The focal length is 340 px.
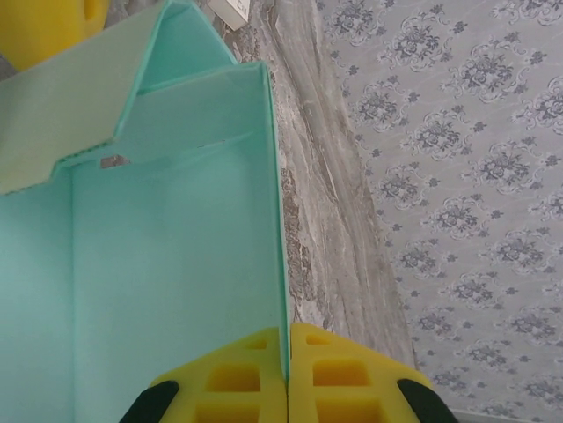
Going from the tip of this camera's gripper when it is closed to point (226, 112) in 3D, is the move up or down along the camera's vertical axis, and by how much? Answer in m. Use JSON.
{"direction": "up", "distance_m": 0.066}

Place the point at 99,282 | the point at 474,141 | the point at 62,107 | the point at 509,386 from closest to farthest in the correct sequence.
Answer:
the point at 62,107
the point at 99,282
the point at 474,141
the point at 509,386

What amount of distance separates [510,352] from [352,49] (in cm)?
49.2

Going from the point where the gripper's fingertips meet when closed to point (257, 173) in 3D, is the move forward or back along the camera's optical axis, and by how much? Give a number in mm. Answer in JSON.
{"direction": "forward", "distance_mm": 22}

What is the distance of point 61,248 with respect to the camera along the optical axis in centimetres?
13.4

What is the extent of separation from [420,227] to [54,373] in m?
0.47

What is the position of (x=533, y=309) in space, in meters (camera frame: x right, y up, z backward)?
(0.345, -0.134, -0.468)

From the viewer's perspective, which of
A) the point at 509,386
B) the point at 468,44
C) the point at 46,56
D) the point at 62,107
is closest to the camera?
the point at 62,107

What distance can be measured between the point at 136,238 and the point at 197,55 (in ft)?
0.24

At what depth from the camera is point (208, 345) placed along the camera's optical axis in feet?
0.38

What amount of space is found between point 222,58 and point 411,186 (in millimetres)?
432

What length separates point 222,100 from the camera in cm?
10.1

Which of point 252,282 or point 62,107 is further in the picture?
point 252,282

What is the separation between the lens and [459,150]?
0.43 metres

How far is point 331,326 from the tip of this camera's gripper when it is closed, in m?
0.26

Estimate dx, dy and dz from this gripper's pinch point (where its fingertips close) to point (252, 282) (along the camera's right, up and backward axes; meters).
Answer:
(-0.011, 0.012, -0.020)

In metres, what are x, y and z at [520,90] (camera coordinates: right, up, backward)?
(0.269, 0.137, -0.384)

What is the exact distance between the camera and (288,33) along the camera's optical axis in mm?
352

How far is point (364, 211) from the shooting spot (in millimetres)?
454

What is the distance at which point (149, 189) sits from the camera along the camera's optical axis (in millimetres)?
129

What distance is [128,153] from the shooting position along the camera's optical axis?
125mm

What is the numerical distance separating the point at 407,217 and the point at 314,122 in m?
0.22

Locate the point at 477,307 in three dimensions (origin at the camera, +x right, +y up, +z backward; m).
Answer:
(0.287, -0.140, -0.503)

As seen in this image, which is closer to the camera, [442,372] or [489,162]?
[489,162]

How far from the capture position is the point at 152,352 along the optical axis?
4.86 inches

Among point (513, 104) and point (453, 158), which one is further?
point (453, 158)

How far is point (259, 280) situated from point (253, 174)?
35mm
